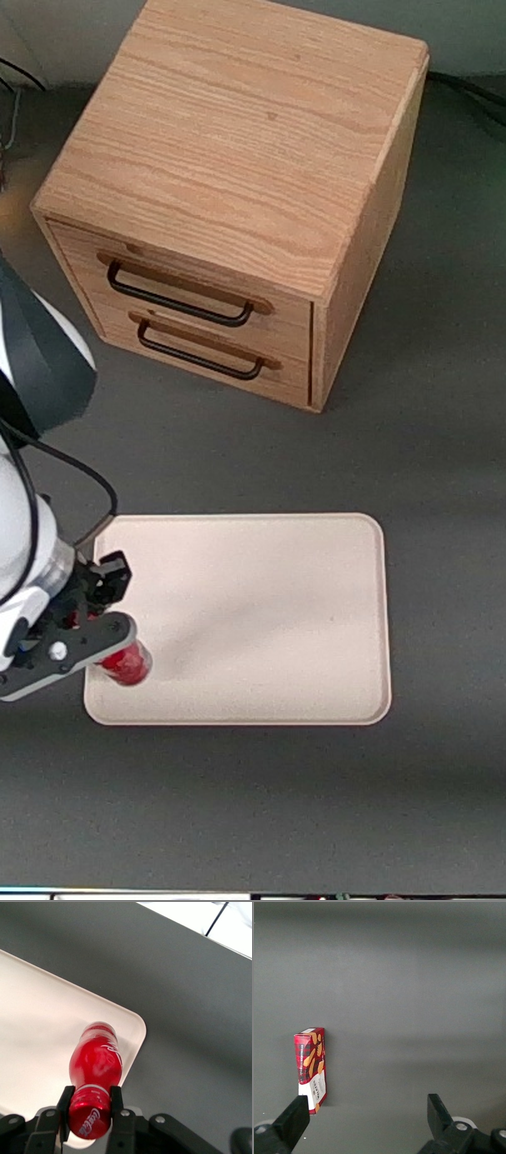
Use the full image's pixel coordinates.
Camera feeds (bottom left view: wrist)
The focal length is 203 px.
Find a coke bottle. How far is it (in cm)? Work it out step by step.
Location: (94, 1062)
Opposite edges: (71, 1080), (119, 1080)
Apparent size = 119 - 71 = 48 px
True size ≈ 3.7 cm
Depth = focal length * true size / apparent size = 203 * 3.7 / 48 = 15.6 cm
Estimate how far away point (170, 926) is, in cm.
36.5
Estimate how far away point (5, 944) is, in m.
0.362
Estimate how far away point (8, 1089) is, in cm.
36.7
